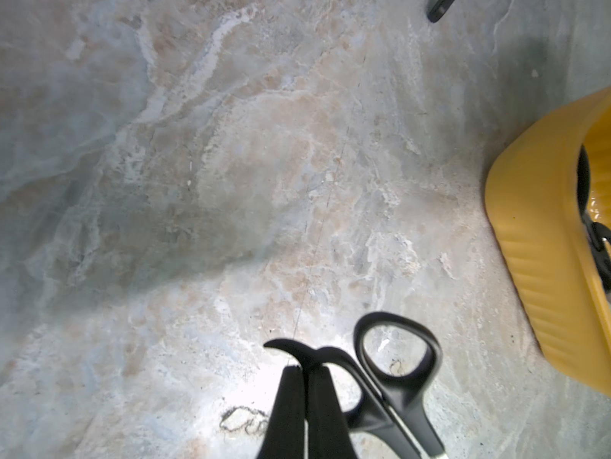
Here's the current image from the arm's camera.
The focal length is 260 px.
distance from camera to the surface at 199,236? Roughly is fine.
15 cm
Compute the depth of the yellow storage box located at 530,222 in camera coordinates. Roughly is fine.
19 cm
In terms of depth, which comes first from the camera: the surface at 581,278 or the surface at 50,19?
The surface at 50,19
